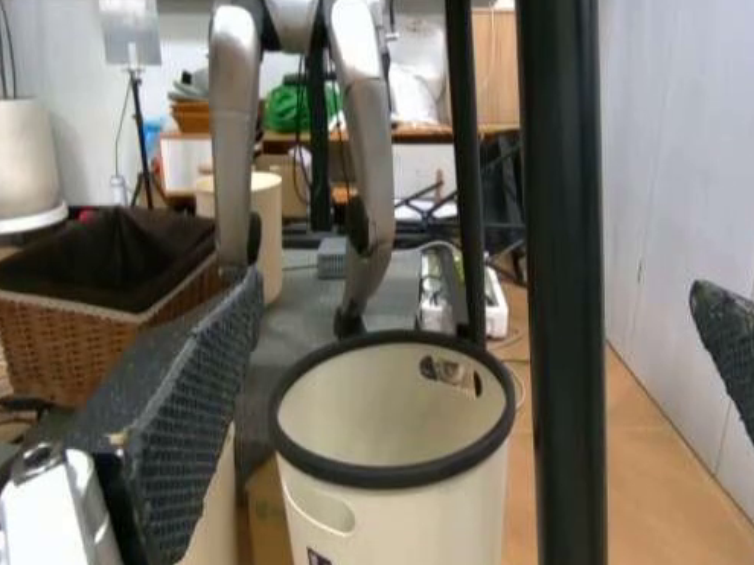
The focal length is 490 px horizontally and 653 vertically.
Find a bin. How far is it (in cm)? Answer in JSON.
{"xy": [392, 422], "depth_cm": 57.3}
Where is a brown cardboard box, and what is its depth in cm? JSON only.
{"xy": [267, 510], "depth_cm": 71.2}
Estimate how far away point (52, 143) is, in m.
2.413
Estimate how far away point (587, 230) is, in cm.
30.4
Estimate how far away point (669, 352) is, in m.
1.213
